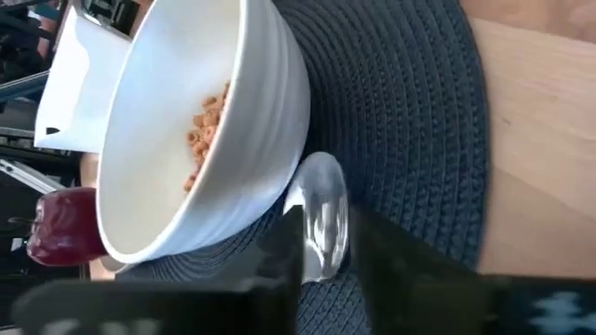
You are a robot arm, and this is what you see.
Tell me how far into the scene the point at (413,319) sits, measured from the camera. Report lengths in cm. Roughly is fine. 6 cm
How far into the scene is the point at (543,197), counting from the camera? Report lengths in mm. 98 mm
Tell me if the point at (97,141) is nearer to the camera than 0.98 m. Yes
